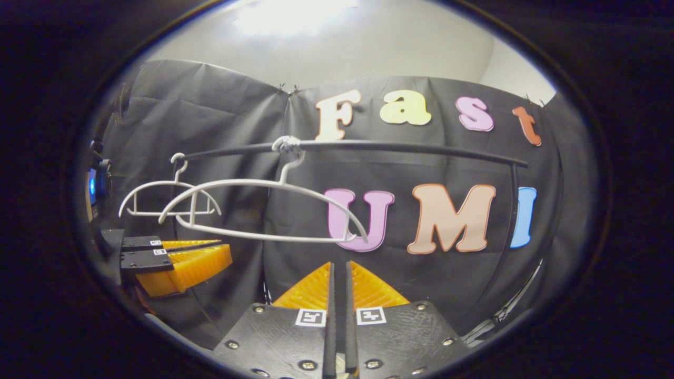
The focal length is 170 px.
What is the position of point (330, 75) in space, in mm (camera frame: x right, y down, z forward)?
(-54, -947, 896)

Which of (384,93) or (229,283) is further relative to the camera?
(384,93)

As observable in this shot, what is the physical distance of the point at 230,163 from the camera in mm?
598

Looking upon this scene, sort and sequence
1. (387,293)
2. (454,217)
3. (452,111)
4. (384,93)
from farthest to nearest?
(384,93) → (452,111) → (454,217) → (387,293)

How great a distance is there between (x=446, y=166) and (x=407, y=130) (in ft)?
0.80

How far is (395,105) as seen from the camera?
68.2 cm

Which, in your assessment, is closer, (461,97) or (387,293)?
(387,293)

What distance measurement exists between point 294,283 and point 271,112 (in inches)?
41.44

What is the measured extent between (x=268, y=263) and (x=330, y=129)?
0.82 m

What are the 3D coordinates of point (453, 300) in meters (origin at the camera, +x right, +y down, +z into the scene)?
(0.493, 0.520, 0.446)

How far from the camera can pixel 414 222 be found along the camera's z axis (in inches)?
22.44

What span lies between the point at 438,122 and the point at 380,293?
0.80 m

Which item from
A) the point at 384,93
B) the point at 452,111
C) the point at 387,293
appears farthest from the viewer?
the point at 384,93

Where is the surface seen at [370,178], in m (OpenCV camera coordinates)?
(0.128, -0.069, 0.661)

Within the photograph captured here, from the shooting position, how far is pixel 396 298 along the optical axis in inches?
2.75

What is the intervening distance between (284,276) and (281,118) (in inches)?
38.88

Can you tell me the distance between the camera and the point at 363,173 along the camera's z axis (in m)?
0.68

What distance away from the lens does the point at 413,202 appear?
1.903 ft

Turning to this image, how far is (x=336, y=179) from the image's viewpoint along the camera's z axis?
2.359ft

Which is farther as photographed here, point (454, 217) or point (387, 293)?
point (454, 217)

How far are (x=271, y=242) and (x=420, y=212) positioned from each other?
67.8 cm

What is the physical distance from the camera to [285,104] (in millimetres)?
912

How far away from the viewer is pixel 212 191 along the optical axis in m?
0.53
